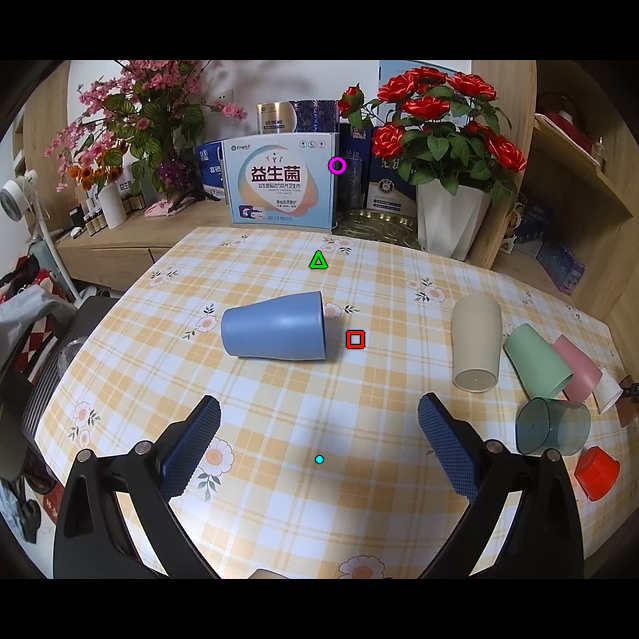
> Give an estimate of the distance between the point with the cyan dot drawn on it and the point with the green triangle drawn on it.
Approx. 32.3 cm.
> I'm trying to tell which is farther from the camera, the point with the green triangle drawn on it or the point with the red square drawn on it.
The point with the green triangle drawn on it.
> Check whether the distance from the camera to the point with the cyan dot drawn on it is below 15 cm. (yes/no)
No.
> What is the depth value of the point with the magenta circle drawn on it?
Approx. 47.3 cm.
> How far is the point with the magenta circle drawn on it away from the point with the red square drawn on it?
Approx. 41.8 cm.
